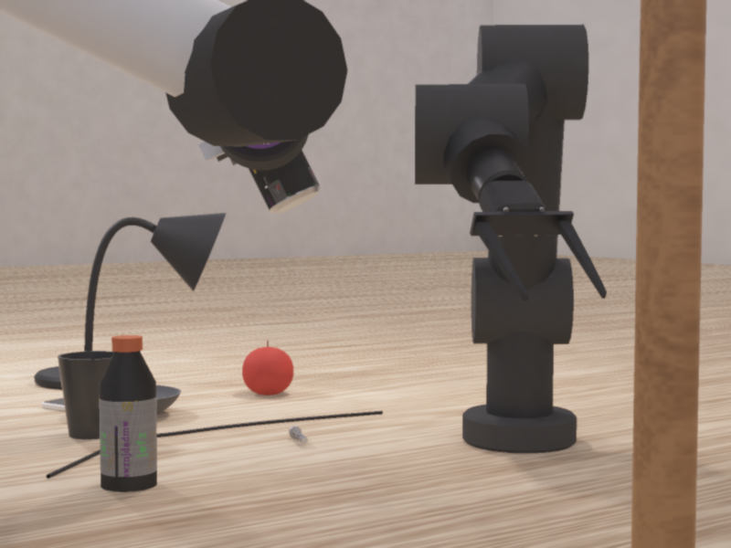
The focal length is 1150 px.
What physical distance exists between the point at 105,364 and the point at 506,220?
56.4cm

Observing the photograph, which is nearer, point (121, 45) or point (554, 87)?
point (121, 45)

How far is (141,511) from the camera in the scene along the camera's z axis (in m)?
1.048

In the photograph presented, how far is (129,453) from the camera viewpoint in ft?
3.650

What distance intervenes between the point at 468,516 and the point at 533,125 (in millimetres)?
426

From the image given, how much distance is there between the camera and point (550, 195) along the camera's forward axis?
1.253m

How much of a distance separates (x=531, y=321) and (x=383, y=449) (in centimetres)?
22.1

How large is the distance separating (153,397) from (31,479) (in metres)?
0.161

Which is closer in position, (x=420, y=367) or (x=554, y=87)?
(x=554, y=87)

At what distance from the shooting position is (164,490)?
3.684ft

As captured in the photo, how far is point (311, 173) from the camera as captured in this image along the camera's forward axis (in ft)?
3.520

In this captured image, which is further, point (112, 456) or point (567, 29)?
point (567, 29)

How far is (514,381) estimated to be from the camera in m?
1.304

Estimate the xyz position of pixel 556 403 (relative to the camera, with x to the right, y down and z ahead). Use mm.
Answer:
(265, 180, 1597)

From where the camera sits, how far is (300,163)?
106.7 centimetres

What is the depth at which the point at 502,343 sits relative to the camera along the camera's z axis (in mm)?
1309

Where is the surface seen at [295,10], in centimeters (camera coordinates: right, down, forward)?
(-4.8, -18.0, 78.5)
